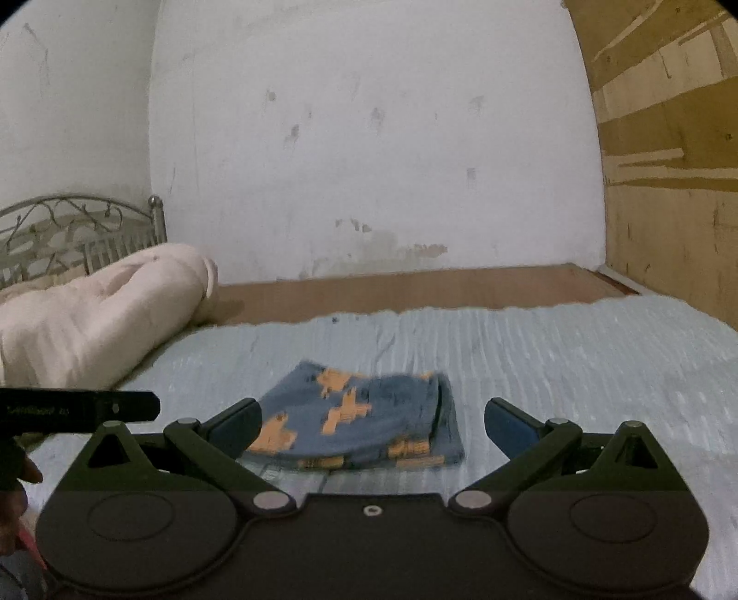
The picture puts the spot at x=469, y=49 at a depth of 1.16 m.
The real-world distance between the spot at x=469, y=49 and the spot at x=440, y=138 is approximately 0.48 m.
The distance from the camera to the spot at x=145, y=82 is 1.41 m.
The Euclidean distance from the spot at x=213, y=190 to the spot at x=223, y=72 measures 0.69 m.
